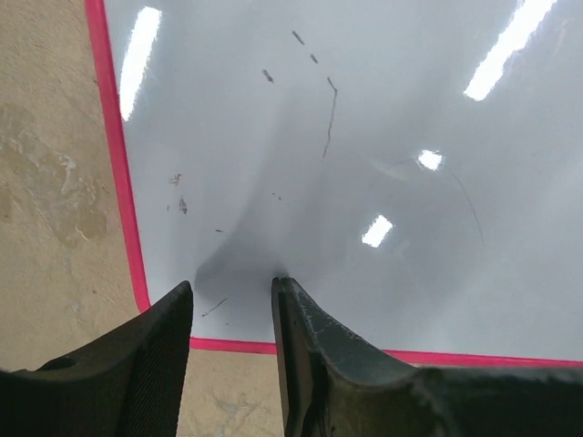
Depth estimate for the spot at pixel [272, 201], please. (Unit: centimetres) 13.9 centimetres
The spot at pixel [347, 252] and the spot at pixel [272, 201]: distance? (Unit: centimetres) 3.4 centimetres
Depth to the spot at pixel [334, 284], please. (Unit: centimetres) 15.4 centimetres
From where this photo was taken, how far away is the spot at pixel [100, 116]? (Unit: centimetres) 12.7 centimetres
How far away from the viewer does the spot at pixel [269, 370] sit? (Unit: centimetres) 17.7 centimetres
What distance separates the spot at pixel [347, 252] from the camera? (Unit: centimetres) 14.8 centimetres
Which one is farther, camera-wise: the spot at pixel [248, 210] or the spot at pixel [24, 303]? the spot at pixel [24, 303]
